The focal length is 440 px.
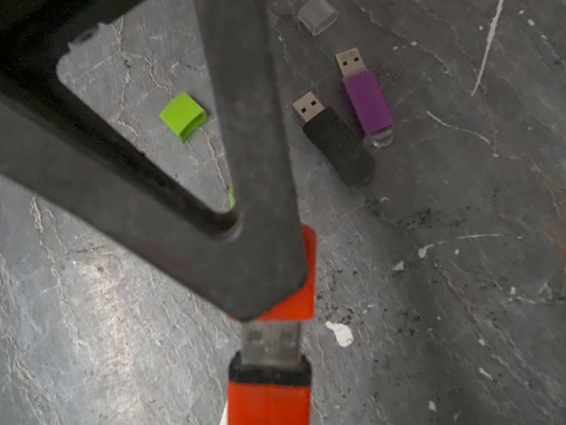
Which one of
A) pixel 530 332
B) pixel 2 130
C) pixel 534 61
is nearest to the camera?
pixel 2 130

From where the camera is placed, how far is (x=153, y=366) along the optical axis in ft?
0.650

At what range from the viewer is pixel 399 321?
0.199 m

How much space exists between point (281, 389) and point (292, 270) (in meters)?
0.025

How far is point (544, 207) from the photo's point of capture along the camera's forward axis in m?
0.209

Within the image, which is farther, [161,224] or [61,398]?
[61,398]

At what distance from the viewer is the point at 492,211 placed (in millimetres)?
209

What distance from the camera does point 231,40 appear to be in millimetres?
63

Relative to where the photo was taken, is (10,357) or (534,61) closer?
(10,357)

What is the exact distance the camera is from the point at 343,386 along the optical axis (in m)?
0.193

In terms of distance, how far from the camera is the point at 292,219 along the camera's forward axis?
74 millimetres

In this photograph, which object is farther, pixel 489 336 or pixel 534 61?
pixel 534 61

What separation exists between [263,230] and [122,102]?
0.622 ft

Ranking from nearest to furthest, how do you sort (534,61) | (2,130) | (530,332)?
(2,130) < (530,332) < (534,61)

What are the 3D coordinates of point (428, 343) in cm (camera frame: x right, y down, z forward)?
(6.3, 5.3, 19.6)

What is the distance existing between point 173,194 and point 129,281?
0.485ft

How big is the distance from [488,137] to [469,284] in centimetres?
6.9

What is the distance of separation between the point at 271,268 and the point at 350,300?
133mm

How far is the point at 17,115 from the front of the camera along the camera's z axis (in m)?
0.061

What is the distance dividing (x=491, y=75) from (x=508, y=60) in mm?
12

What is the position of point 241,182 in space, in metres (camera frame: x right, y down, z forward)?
(-0.007, -0.005, 0.070)

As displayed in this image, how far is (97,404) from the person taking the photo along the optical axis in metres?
0.195

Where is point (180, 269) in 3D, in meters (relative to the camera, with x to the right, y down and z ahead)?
(-0.017, 0.009, 0.074)
